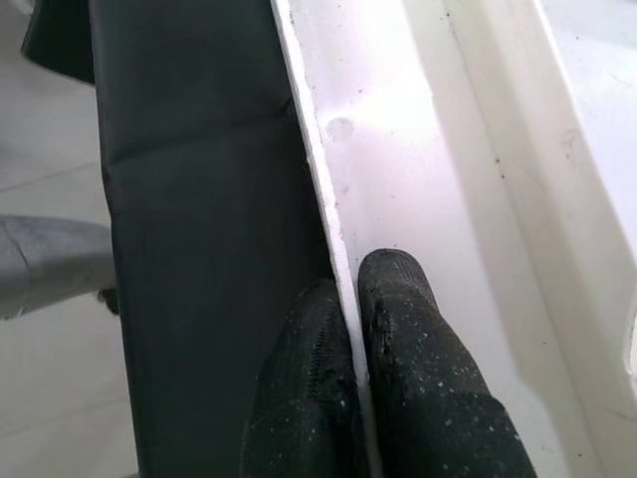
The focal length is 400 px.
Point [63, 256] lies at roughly 16.3 inches from the camera.
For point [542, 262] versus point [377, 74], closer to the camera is point [542, 262].
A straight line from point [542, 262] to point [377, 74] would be 3.5 inches long.
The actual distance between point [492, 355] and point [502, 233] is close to 1.6 inches.
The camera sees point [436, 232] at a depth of 5.2 inches.
